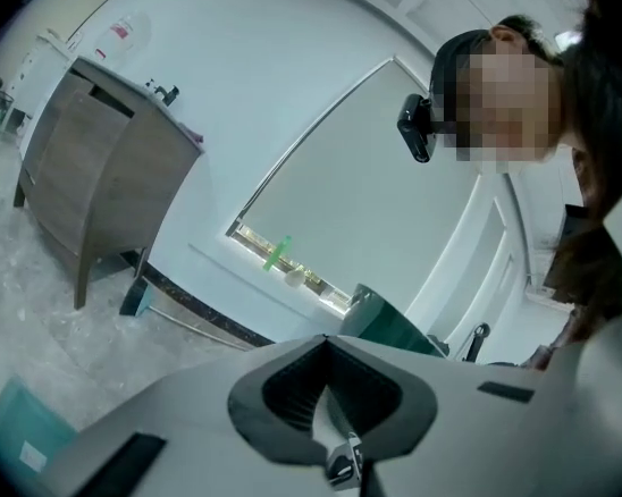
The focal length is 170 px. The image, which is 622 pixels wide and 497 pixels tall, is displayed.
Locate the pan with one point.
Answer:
(26, 436)

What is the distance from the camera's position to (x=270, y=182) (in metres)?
1.024

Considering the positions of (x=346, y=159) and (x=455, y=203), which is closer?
(x=346, y=159)

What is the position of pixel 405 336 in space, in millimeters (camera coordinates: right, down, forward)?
(301, 285, 466)

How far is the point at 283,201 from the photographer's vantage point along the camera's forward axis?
1.054 meters

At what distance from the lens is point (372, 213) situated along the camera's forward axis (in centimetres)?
117.3

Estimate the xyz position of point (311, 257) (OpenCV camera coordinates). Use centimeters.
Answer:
(0.3, 5.7, 114.0)

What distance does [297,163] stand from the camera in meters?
1.032

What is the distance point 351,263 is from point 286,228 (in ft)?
1.695

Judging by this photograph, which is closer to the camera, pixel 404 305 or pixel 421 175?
pixel 421 175

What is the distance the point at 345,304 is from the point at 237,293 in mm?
795

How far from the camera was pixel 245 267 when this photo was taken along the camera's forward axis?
89.7 centimetres

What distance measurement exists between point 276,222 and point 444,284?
4.860 feet

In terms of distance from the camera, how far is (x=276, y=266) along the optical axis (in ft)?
3.862

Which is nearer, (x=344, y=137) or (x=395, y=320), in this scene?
(x=395, y=320)

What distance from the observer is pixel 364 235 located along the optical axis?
46.73 inches

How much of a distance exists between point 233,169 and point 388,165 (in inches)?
41.79

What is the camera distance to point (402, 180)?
1.179 m
